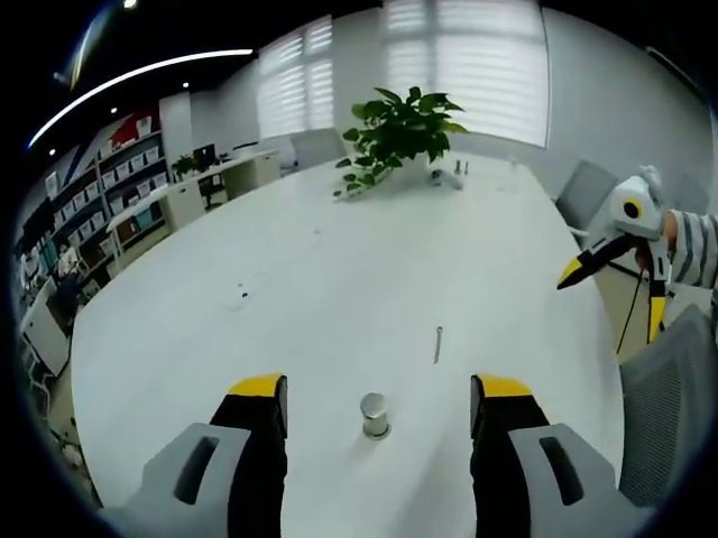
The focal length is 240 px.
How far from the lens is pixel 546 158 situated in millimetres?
1575

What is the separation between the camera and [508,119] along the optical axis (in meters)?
1.58

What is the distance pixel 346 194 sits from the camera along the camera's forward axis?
2.361 ft

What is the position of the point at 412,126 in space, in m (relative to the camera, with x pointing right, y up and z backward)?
(0.109, 0.431, -0.585)

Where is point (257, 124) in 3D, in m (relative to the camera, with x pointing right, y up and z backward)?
(-1.994, 2.561, -3.102)

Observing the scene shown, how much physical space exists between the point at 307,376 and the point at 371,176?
1.845 ft

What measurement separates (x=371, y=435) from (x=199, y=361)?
23.8 cm

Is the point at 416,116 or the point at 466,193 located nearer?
the point at 416,116

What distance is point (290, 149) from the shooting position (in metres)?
3.08

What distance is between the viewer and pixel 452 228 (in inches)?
19.97

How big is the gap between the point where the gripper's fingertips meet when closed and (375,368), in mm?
135

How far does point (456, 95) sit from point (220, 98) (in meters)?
4.76

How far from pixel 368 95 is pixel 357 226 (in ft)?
8.11

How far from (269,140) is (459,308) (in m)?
4.05

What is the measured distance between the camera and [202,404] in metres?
0.19

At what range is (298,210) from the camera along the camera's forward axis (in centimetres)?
63.3

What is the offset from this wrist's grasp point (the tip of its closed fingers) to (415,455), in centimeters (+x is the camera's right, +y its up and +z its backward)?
(3.3, -10.1, -4.8)

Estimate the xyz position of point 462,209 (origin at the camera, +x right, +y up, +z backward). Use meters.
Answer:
(0.243, 0.182, -0.607)

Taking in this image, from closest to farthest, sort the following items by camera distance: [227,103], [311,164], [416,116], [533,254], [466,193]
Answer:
1. [533,254]
2. [416,116]
3. [466,193]
4. [311,164]
5. [227,103]

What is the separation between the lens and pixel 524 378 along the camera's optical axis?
0.696ft

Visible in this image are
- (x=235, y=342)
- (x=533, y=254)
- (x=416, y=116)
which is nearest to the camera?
(x=235, y=342)

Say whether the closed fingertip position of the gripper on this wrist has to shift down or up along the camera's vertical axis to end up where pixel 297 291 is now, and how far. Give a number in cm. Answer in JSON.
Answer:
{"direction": "up", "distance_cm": 3.3}

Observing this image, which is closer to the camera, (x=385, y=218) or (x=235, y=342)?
(x=235, y=342)

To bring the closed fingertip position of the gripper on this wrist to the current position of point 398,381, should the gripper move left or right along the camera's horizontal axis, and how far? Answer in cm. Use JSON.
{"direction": "right", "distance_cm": 2.2}

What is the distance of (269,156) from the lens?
257.0cm

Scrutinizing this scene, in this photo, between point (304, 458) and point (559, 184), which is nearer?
point (304, 458)

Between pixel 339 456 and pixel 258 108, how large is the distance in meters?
4.45
